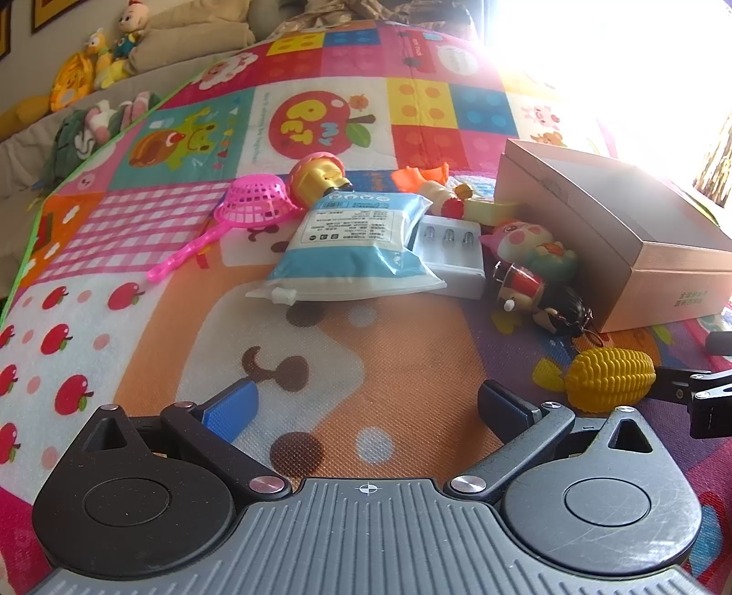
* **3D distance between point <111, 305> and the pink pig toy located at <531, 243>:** 0.293 metres
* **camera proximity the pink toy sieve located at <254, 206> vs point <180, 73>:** The pink toy sieve located at <254, 206>
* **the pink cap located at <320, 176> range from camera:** 0.260 metres
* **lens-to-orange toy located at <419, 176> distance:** 0.305 metres
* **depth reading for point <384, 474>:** 0.125 metres
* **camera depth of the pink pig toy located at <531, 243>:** 0.198 metres
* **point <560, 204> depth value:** 0.209 metres
